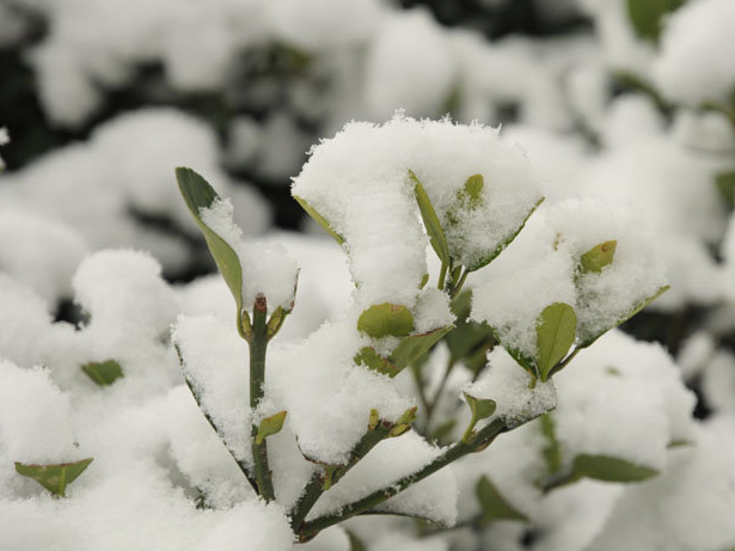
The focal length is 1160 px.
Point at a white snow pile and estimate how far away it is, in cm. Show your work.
Location: (392, 208)
Opposite edges: (299, 199), (538, 189)
Size in pixels = √((538 − 299)² + (199 − 189)²) = 239 px
Real size ≈ 7.9 cm
Depth = focal length × real size ÷ size in pixels = 1160 × 7.9 ÷ 239 = 38.3 cm
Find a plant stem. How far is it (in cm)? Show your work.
Location: (403, 483)
Opposite edges: (298, 538), (506, 426)
Size in pixels = √((506 − 298)² + (538 − 426)²) = 236 px
Real size ≈ 8.2 cm
Depth = focal length × real size ÷ size in pixels = 1160 × 8.2 ÷ 236 = 40.3 cm
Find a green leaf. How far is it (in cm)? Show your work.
Location: (214, 240)
Opposite edges: (184, 167), (244, 307)
Size in pixels = √((244 − 184)² + (307 − 167)²) = 152 px
Real size ≈ 4.8 cm
Depth = focal length × real size ÷ size in pixels = 1160 × 4.8 ÷ 152 = 36.6 cm
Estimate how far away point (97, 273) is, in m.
0.514
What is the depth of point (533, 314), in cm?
38.8
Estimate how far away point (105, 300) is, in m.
0.508
